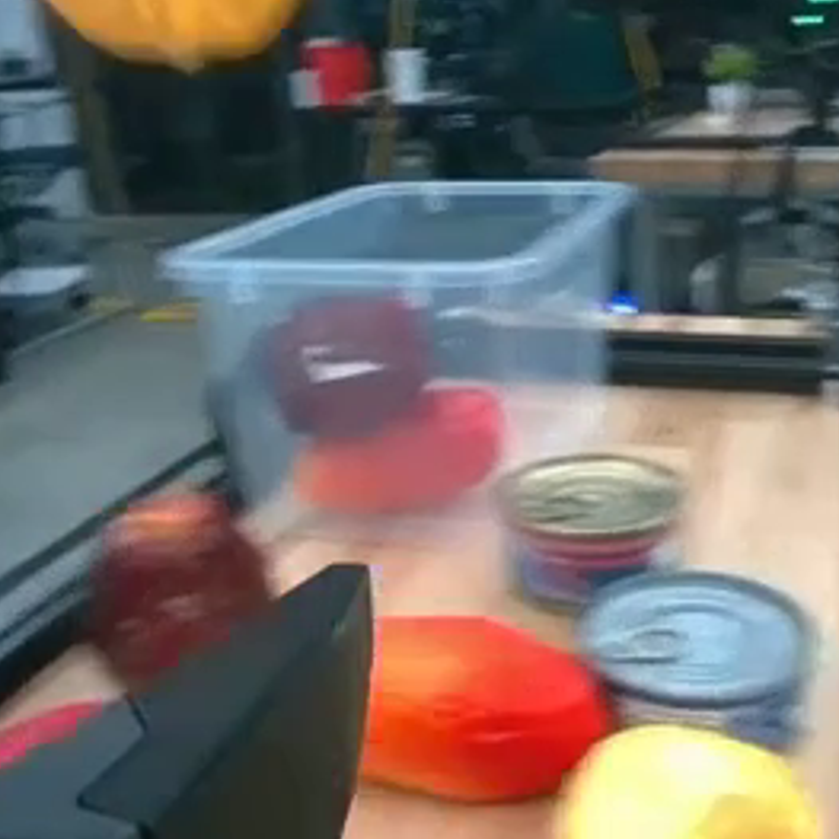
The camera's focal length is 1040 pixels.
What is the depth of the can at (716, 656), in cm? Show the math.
Actual size: about 8.3 cm
Edge pixels: (580, 634), (810, 672)
Apparent size = sqrt((810 - 580)^2 + (672 - 634)^2) = 233 px
Depth = focal length * actual size / apparent size = 1040 * 8.3 / 233 = 37.0 cm
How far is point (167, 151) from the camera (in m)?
5.419
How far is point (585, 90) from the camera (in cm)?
382.2
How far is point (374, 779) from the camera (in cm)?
35.2
